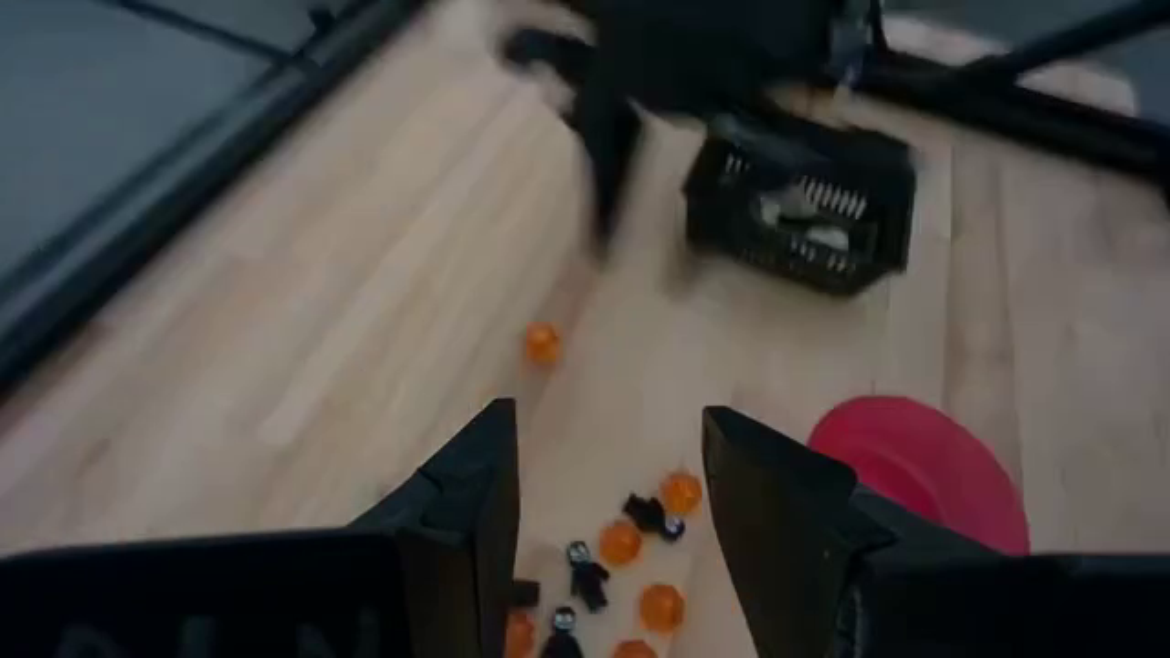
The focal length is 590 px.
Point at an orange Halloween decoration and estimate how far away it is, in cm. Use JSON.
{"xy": [618, 536], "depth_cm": 31.9}
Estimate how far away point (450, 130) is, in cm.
49.8
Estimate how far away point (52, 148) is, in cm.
158.7
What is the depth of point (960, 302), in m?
0.448
